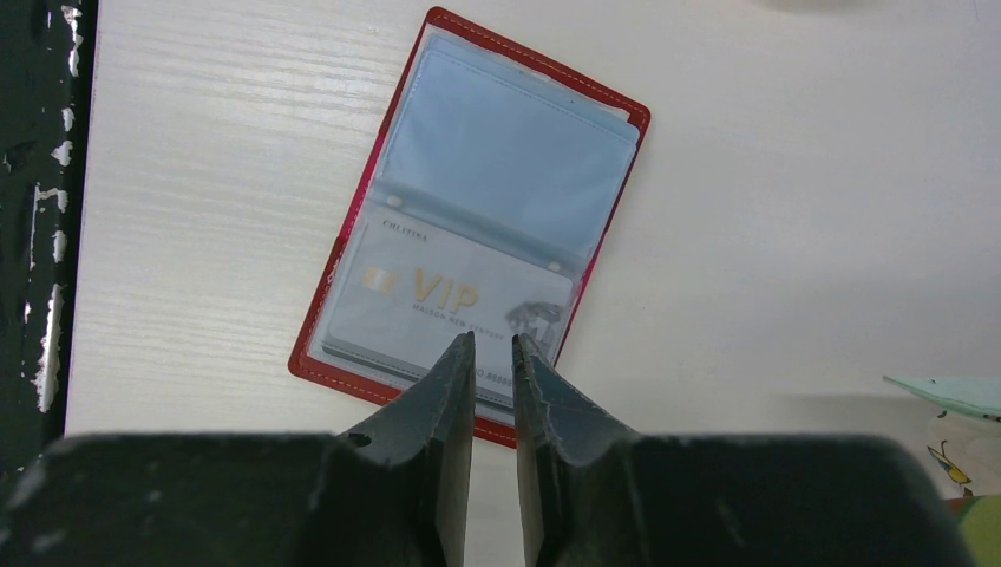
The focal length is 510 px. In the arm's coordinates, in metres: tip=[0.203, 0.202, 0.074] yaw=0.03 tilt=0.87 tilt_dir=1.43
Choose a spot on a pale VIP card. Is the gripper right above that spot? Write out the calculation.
Pale VIP card: pixel (425, 286)
Going straight down, the gripper lands at: (465, 322)
Gap right in the picture ≈ -0.016 m
Gap up in the picture ≈ 0.014 m
Picture right, in the arm's axes = (cos(yaw), sin(yaw)) = (cos(0.03), sin(0.03)) = (1.000, 0.030)
Picture up, in the arm's axes = (-sin(yaw), cos(yaw)) = (-0.030, 1.000)
Move = gap right × picture right + gap up × picture up = -0.016 × (1.000, 0.030) + 0.014 × (-0.030, 1.000) = (-0.016, 0.014) m
Goal = tip + move = (0.203, 0.202) + (-0.016, 0.014) = (0.187, 0.216) m
Distance to move = √((-0.016)² + 0.014²) = 0.021 m
Lined up (within 0.02 m)? 0.021 ≥ 0.02, so no
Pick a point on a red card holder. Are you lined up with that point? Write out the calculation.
Red card holder: pixel (342, 378)
Going straight down, the gripper lands at: (465, 322)
Gap right in the picture ≈ -0.048 m
Gap up in the picture ≈ -0.023 m
Picture right, in the arm's axes = (cos(yaw), sin(yaw)) = (cos(0.03), sin(0.03)) = (1.000, 0.030)
Picture up, in the arm's axes = (-sin(yaw), cos(yaw)) = (-0.030, 1.000)
Move = gap right × picture right + gap up × picture up = -0.048 × (1.000, 0.030) + (-0.023) × (-0.030, 1.000) = (-0.047, -0.024) m
Goal = tip + move = (0.203, 0.202) + (-0.047, -0.024) = (0.156, 0.178) m
Distance to move = √((-0.047)² + (-0.024)²) = 0.053 m
Lined up (within 0.02 m)? 0.053 ≥ 0.02, so no
